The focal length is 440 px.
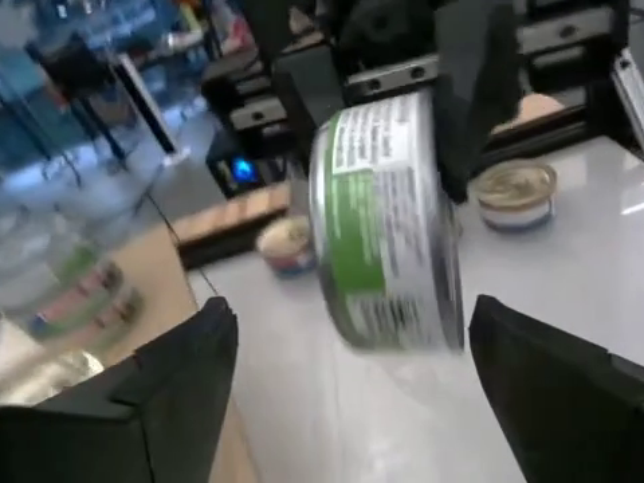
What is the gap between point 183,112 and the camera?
13.770ft

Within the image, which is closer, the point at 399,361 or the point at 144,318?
the point at 144,318

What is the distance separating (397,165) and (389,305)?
3.9 cm

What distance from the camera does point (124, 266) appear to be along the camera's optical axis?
438 millimetres

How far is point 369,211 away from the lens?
11.9 cm

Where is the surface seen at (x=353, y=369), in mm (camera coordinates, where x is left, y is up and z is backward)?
(-30, -125, -422)

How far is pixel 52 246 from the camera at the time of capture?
297mm

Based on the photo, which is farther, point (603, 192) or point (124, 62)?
point (124, 62)

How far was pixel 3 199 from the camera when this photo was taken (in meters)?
3.97

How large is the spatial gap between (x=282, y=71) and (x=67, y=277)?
8.83 inches

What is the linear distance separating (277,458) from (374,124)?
1.116 ft

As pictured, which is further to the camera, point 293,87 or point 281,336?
point 281,336

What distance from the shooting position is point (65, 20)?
3682mm

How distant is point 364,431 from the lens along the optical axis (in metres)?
0.37

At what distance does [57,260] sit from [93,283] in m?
0.03

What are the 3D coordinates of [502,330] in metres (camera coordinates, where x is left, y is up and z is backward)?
(-0.037, -0.018, -0.090)

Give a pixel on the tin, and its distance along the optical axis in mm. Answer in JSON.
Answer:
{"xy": [396, 228], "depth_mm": 117}

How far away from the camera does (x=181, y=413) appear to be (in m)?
0.07
